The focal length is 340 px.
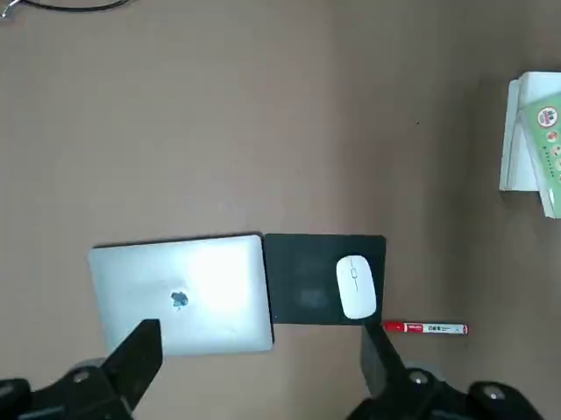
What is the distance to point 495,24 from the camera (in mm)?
517

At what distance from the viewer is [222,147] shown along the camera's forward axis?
0.563 metres

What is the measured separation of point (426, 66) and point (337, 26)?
15.4 cm

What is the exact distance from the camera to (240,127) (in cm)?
55.7

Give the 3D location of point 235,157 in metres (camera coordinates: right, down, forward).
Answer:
(-0.077, -0.095, 0.564)

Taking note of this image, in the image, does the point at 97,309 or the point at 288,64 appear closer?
the point at 288,64

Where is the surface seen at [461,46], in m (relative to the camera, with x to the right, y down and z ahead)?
(0.279, -0.262, 0.524)

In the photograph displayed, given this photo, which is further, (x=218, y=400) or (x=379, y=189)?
(x=218, y=400)

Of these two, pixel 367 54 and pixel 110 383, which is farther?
pixel 367 54

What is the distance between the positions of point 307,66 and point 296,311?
41.2 centimetres

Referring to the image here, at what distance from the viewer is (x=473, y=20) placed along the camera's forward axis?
518 mm

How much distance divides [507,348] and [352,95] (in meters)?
0.518

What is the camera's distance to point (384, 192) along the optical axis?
56.4cm

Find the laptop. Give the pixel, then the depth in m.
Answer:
[188,297], 0.598 m

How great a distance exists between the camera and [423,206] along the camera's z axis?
0.564 meters

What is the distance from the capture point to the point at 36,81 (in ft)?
1.830

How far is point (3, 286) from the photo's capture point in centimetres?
61.6

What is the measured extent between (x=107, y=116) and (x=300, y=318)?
0.477 meters
